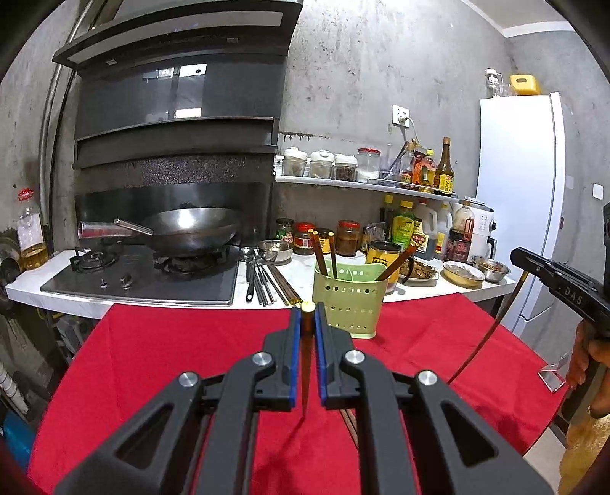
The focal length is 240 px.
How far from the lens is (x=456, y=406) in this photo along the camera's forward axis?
0.152 feet

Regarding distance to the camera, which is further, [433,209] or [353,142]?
[433,209]

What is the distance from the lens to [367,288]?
1.329ft

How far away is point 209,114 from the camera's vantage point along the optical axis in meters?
0.654

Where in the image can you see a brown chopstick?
[306, 366]

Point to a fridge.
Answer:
[522,198]

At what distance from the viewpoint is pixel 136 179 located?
2.339ft

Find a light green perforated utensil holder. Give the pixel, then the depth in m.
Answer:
[349,303], 0.419 m

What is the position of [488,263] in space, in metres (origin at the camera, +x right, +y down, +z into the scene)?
(0.824, 0.029, 0.817)

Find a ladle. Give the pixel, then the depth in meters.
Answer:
(250, 289), 0.600 meters

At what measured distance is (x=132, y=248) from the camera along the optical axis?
762 millimetres

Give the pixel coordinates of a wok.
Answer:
[191,230]

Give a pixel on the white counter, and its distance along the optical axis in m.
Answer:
(267, 301), 0.552 m

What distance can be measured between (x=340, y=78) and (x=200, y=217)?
2.527 feet

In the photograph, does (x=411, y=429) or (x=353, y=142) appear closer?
(x=411, y=429)

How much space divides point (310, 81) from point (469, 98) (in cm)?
91.7

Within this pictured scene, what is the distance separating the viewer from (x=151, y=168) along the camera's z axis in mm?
716

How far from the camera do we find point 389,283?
0.607 metres

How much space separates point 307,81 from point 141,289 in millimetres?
899

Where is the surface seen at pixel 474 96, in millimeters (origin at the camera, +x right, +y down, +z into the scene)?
(960, -908, 823)

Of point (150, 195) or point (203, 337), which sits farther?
point (150, 195)

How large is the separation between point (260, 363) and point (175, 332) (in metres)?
0.415

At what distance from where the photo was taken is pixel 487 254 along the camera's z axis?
88.4cm
